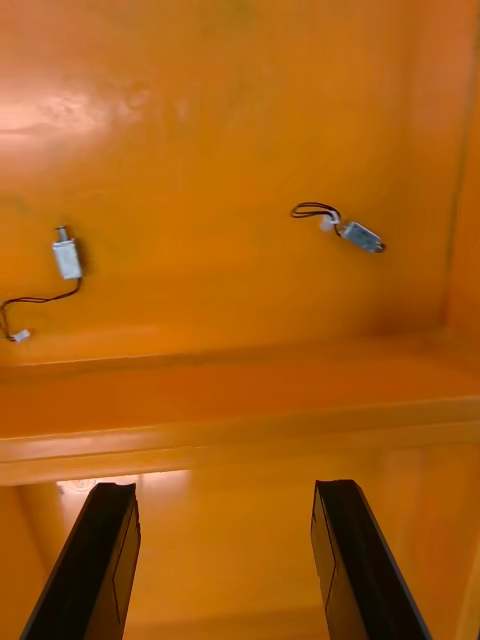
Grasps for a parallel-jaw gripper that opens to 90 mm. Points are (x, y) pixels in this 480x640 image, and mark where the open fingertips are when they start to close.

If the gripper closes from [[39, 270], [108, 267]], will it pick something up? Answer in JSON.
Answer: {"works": true}

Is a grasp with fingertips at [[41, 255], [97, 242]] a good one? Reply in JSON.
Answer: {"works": true}

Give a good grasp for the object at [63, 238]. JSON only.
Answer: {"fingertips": [[41, 254], [99, 247]]}

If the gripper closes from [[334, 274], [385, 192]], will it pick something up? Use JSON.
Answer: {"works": true}

